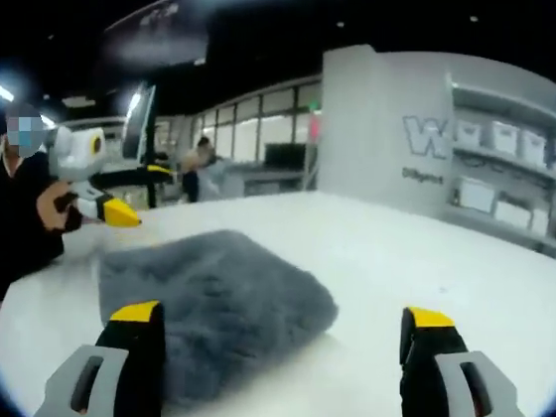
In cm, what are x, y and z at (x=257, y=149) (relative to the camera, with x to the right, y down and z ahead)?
(-43.7, -127.7, 441.0)

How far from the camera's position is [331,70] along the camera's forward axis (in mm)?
2403

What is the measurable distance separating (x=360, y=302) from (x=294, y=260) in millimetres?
136

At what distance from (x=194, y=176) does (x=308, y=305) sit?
2.94 m

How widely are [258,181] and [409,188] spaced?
69.67 inches

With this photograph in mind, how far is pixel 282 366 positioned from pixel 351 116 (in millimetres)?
2798

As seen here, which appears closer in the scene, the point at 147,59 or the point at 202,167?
the point at 147,59

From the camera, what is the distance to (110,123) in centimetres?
391.6

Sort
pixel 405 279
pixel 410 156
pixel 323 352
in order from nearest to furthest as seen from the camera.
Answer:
pixel 323 352 < pixel 405 279 < pixel 410 156

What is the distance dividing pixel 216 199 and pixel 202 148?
3.029 feet

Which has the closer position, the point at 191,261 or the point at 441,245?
the point at 191,261

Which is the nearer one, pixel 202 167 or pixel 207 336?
pixel 207 336

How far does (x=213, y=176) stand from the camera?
2420mm

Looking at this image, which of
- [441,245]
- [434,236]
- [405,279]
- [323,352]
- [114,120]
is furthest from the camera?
[114,120]

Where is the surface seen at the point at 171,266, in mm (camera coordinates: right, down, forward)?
(-96, 52, 167)

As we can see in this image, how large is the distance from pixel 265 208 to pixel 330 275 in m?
0.40

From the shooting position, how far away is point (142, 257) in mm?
164

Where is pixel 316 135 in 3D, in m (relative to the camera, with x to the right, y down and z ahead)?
(0.500, -0.956, 2.610)

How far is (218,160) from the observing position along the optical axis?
2563 mm

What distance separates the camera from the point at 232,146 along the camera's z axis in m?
4.92

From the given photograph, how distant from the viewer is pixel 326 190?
2.82m

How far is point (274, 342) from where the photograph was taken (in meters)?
0.12

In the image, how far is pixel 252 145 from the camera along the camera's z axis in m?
4.49
